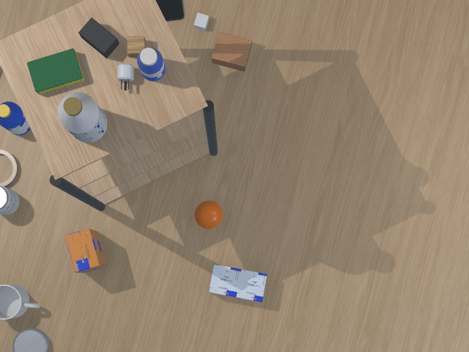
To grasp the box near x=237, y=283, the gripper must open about 7 centimetres.
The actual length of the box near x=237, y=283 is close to 13 centimetres.
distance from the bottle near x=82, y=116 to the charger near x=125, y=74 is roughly 18 centimetres
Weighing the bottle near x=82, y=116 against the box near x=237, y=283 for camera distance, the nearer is the bottle.
